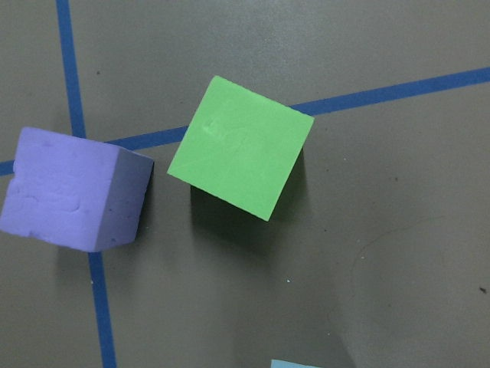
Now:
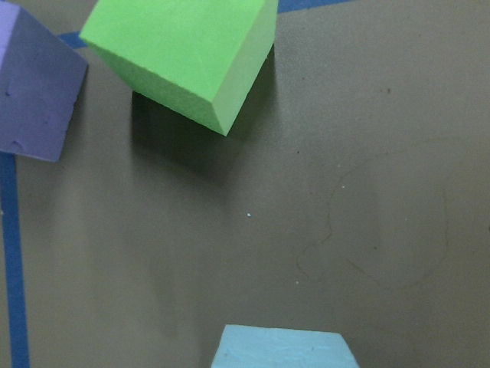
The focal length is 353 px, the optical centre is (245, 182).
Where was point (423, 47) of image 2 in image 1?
[423, 142]
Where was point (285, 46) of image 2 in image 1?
[311, 143]
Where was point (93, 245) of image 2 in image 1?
[165, 307]
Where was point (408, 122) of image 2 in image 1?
[412, 204]
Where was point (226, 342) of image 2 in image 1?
out of view
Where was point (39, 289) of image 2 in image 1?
[124, 342]
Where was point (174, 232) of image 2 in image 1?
[228, 295]
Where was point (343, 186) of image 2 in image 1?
[361, 257]
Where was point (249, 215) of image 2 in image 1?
[288, 281]
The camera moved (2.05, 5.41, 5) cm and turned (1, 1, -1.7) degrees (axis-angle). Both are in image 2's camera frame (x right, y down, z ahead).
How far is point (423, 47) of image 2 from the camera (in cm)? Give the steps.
In image 1: (423, 142)
Lens distortion: small
Without the rotation = (423, 142) rotated by (-1, -1, 1.7) degrees = (416, 154)
Parallax in y = 154 - 47 = 107 px
Pixels from centre = 154 - 182 = -28 px
Depth = (focal length × move down - pixels from centre × move ahead) / parallax = (353 × 5.41 - (-28) × 5) / 107 = (1909.73 - (-140)) / 107 = 2049.73 / 107 = 19.2 cm
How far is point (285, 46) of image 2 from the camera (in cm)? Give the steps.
In image 1: (311, 143)
Lens distortion: small
Without the rotation = (311, 143) rotated by (-1, -1, 1.7) degrees = (306, 151)
Parallax in y = 151 - 46 = 105 px
Pixels from centre = 151 - 182 = -31 px
Depth = (focal length × move down - pixels from centre × move ahead) / parallax = (353 × 5.41 - (-31) × 5) / 105 = (1909.73 - (-155)) / 105 = 2064.73 / 105 = 19.7 cm
